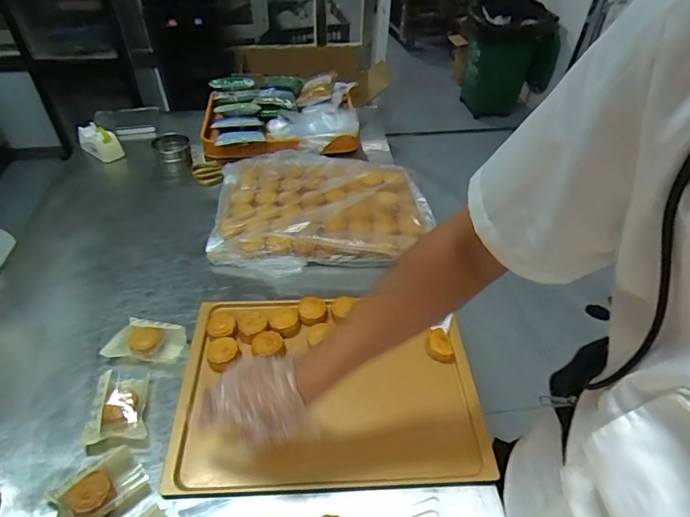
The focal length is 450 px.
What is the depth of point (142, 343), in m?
0.696
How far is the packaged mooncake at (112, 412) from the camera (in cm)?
63.7
